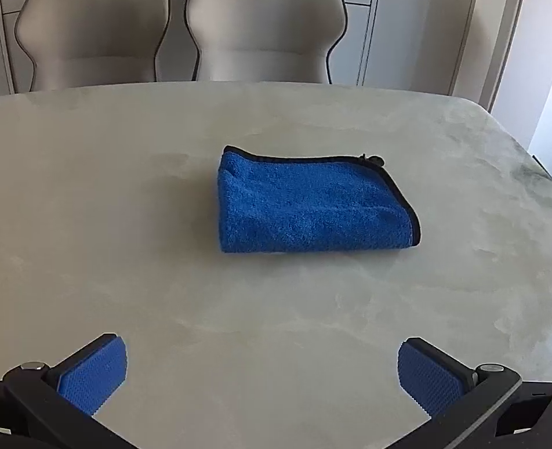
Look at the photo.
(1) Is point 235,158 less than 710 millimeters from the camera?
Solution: Yes
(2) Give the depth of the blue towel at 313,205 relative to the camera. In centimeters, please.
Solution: Approximately 43.7 centimeters
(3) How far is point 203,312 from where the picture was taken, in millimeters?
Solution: Approximately 352 millimeters
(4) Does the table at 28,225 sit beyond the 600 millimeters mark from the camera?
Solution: No
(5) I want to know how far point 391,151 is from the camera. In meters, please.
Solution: Approximately 0.588 meters
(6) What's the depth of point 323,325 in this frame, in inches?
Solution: Approximately 13.9 inches
